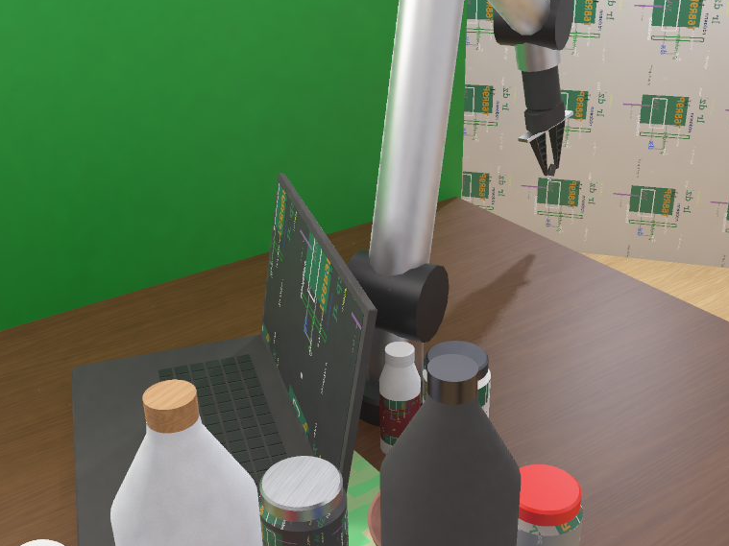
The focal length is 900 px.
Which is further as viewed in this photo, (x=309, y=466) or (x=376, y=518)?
(x=376, y=518)

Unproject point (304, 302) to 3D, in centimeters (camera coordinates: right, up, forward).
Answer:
(-6.3, -3.2, 95.4)

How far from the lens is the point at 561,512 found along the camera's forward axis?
653mm

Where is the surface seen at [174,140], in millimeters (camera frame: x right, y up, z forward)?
(-264, 184, 1246)

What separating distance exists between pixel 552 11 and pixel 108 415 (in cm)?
79.6

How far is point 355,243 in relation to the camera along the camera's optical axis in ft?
4.69

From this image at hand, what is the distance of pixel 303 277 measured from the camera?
3.157ft

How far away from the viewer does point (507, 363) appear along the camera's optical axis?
1104 mm

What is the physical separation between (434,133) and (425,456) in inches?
18.01

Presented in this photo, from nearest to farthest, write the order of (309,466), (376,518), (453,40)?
1. (309,466)
2. (376,518)
3. (453,40)

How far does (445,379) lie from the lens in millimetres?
515

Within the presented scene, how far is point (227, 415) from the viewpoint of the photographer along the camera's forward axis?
39.15 inches

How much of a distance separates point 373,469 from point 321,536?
0.24 meters

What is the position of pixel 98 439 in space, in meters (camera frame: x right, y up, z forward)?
(-0.285, -0.179, 0.962)

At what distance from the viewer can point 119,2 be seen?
1135 mm

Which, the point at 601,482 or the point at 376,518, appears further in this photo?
the point at 601,482

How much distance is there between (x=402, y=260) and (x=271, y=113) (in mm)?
480

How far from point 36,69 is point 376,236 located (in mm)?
497

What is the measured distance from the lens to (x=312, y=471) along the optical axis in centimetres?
71.5

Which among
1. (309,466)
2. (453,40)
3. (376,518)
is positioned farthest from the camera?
(453,40)

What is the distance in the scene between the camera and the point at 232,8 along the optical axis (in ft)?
4.02

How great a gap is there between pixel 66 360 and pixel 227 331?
204mm
